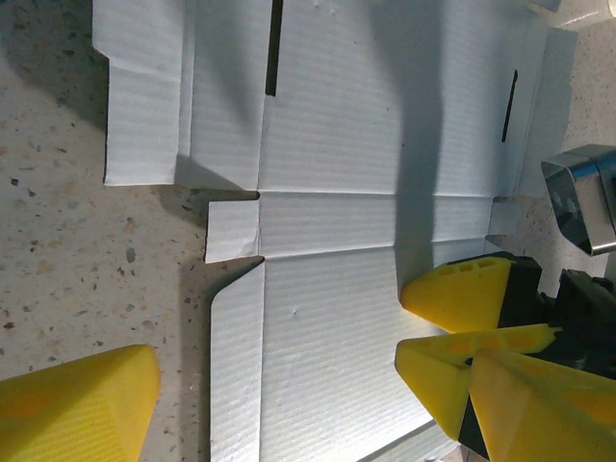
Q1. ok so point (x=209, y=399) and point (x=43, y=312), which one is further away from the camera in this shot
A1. Point (x=209, y=399)

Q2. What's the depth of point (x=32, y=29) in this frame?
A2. 11.2 cm

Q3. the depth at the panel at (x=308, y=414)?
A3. 19.9 cm

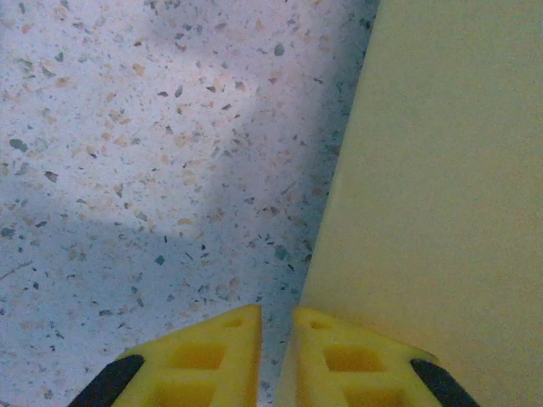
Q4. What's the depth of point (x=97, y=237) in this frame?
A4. 10.2 cm

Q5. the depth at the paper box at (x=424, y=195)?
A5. 9.3 cm

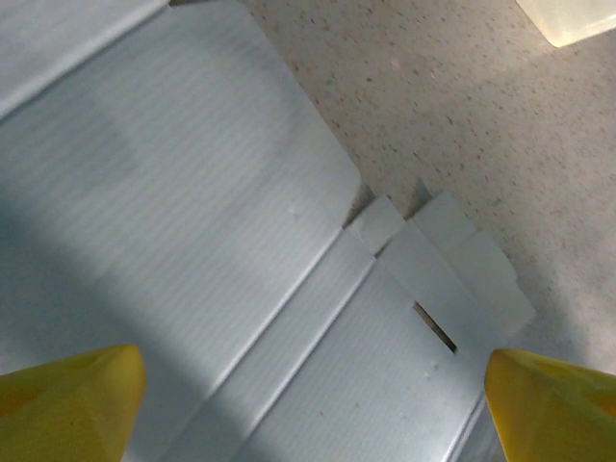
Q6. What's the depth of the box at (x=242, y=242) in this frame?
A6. 18.0 cm

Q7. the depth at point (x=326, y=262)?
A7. 20.4 cm

